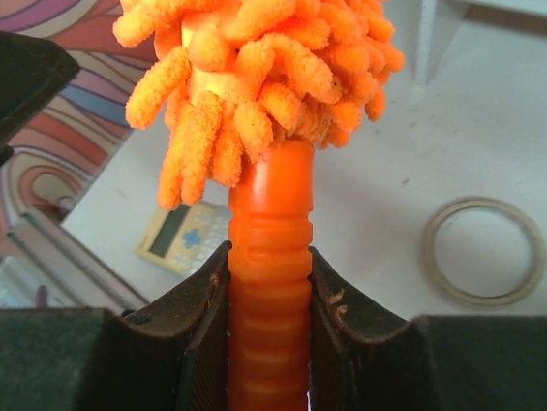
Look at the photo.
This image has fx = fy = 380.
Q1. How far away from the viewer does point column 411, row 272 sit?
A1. 0.332 meters

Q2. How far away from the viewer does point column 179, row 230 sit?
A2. 0.397 meters

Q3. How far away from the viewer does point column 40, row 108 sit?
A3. 0.121 meters

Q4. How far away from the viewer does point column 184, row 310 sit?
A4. 0.082 meters

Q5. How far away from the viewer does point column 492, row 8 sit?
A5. 0.408 meters

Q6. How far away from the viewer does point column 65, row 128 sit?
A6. 0.483 meters

